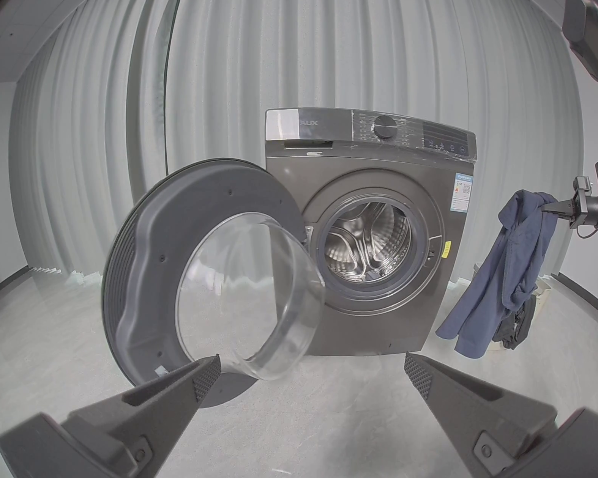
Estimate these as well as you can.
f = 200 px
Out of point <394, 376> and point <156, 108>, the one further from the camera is point <156, 108>.
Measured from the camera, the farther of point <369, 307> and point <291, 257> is point <369, 307>.
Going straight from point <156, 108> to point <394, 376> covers 174.4 centimeters.
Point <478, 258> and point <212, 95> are 198.9 centimeters apart.
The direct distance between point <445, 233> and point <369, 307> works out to 33.8 centimeters.
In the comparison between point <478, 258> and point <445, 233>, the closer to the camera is point <445, 233>.
